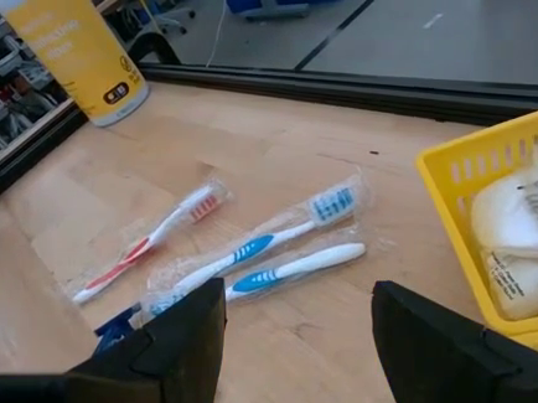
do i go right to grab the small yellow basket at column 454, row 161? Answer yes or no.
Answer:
yes
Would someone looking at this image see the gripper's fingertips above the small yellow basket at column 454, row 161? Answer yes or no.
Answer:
no
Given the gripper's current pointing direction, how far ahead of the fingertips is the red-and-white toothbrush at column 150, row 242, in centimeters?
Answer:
23.5
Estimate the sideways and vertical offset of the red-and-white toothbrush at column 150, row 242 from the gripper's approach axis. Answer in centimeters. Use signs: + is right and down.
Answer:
(-10.7, 8.5)
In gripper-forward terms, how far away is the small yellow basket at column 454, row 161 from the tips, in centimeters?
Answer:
12.1
